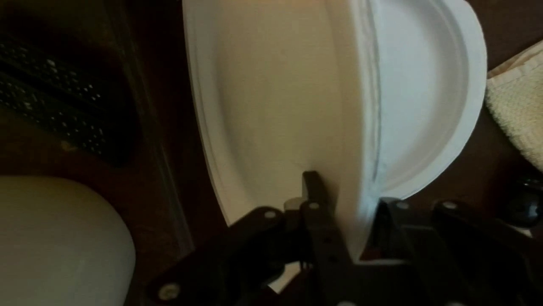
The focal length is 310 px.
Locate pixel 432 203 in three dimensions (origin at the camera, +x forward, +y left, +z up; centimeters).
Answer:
(33.8, -17.3, -5.3)

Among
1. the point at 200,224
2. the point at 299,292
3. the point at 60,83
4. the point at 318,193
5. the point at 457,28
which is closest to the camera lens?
the point at 299,292

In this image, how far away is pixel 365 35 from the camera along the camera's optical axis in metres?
0.11

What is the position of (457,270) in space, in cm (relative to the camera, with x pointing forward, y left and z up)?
(8.2, -4.9, -3.0)

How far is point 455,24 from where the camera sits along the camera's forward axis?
0.703 ft

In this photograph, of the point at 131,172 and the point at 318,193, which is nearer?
the point at 318,193

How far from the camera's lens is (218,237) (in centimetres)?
10.6

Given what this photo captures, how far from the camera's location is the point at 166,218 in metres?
0.30

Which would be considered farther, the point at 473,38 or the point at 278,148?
the point at 473,38

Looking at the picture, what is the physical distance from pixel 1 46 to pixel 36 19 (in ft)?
0.12

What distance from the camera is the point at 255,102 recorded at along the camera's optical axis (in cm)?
20.4

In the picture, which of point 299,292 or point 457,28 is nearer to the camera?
point 299,292

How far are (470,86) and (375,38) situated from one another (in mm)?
168

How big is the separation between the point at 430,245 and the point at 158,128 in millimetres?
239

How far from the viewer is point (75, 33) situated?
0.843 ft

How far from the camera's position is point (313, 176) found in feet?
0.52

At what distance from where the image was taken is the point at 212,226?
1.141 ft

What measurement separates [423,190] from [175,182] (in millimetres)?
256

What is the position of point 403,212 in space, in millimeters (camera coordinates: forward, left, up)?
(119, -50, -22)

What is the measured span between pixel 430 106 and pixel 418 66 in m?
0.03

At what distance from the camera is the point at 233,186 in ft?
0.81

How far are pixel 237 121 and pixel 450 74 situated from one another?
0.543 ft

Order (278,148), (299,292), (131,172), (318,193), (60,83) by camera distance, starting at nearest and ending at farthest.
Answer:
(299,292) → (318,193) → (278,148) → (60,83) → (131,172)
